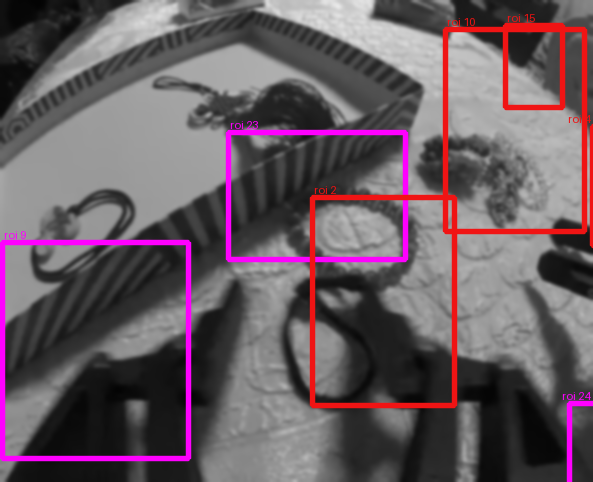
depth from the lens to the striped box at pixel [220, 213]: About 123mm
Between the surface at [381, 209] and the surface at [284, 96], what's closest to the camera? The surface at [284, 96]
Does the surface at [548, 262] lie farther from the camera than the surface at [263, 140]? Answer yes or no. No
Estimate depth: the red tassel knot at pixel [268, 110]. About 138mm
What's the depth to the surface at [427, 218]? About 149mm
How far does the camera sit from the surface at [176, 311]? About 122mm
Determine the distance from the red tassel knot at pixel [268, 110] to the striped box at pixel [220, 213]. About 60mm
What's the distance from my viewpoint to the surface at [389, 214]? About 150mm
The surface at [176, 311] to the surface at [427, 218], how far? About 138mm
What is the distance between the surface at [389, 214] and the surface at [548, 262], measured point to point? About 99mm
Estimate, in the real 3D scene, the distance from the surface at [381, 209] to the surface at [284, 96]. About 78mm
